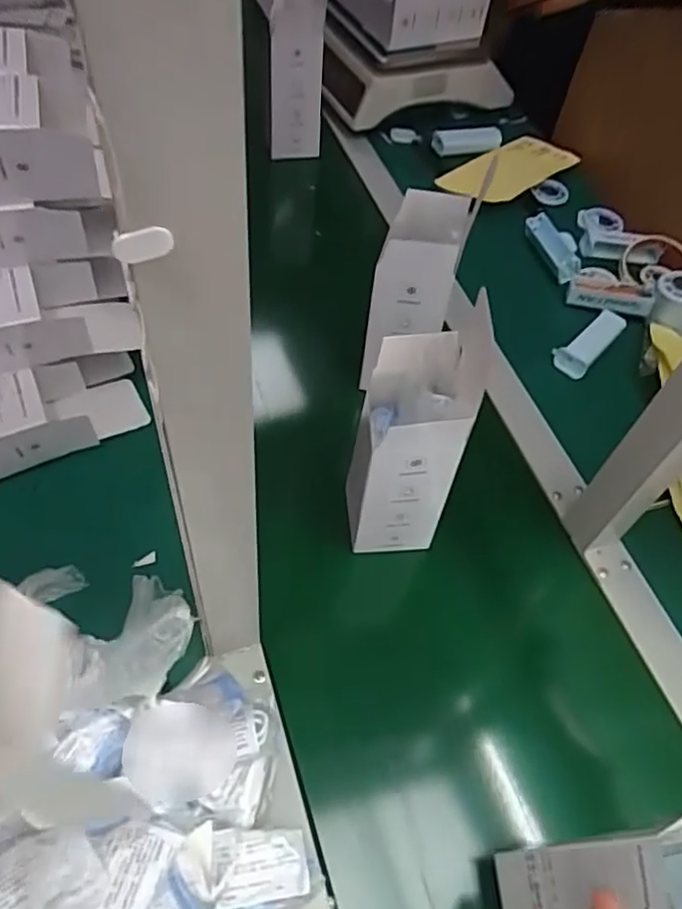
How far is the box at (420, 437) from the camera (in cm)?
51.8
